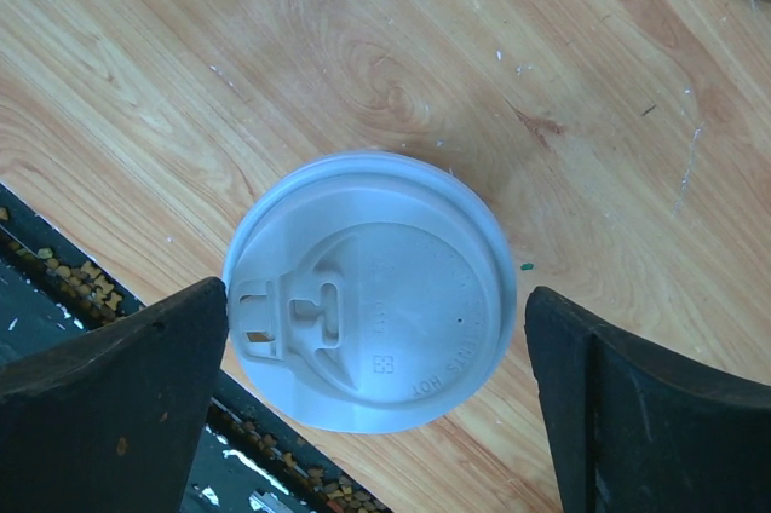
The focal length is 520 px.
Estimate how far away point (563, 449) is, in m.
0.11
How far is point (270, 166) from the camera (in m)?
0.24
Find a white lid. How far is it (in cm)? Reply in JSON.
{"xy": [369, 270], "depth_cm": 14.3}
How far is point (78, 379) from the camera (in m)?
0.08
